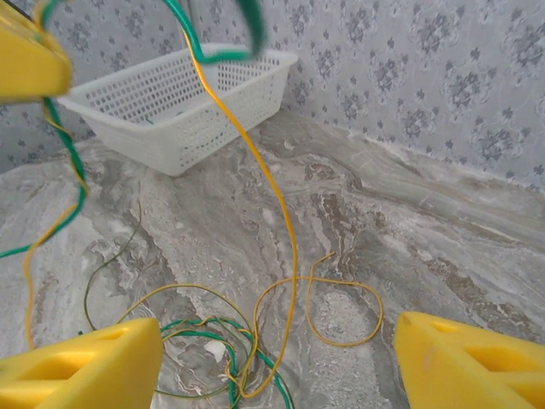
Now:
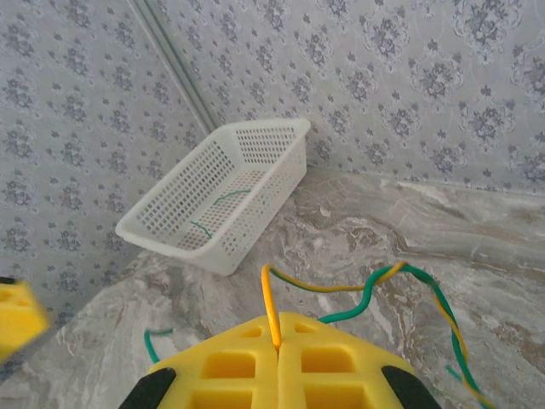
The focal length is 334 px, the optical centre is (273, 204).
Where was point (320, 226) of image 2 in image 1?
[281, 155]
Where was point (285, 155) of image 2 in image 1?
[266, 74]
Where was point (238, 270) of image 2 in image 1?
[184, 175]
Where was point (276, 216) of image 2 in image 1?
[237, 138]
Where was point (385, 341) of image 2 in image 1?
[321, 255]
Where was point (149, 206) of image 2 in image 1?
[103, 90]
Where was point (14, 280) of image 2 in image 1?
moved
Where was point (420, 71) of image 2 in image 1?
[421, 20]
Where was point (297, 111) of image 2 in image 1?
[288, 44]
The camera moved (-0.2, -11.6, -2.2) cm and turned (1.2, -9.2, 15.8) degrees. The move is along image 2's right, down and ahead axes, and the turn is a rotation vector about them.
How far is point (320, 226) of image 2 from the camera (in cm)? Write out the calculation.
Match in image 1: (281, 155)
Lens distortion: small
Corrected for the turn = (281, 155) rotated by (-1.2, 9.2, -15.8) degrees = (322, 154)
Disparity in y = 154 - 226 = -72 px
Pixels from centre = 154 - 204 = -50 px
Depth = (focal length * move down - pixels from centre * move ahead) / disparity = (334 * (-11.6) - (-50) * (-2.2)) / (-72) = (-3874.4 - 110) / (-72) = -3984.4 / (-72) = 55.3 cm
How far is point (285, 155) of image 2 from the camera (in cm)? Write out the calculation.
Match in image 1: (266, 74)
Lens distortion: small
Corrected for the turn = (266, 74) rotated by (-1.2, 9.2, -15.8) degrees = (285, 81)
Disparity in y = 81 - 155 = -74 px
Pixels from centre = 81 - 204 = -123 px
Depth = (focal length * move down - pixels from centre * move ahead) / disparity = (334 * (-11.6) - (-123) * (-2.2)) / (-74) = (-3874.4 - 270.6) / (-74) = -4145 / (-74) = 56.0 cm
